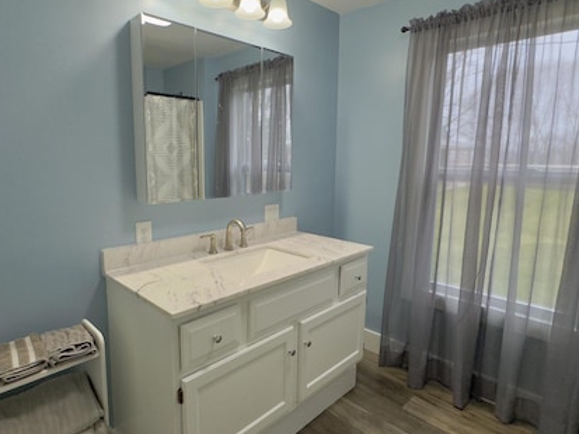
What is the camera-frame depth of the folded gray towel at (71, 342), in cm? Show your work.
Edges: (44, 351), (93, 336)
Actual size across the view ≈ 18.6 cm
Size in the image = √((93 − 44)² + (351 − 336)²) = 51 px
Focal length ≈ 350 px
Depth = focal length × actual size / size in the image = 350 × 18.6 / 51 = 127.6 cm
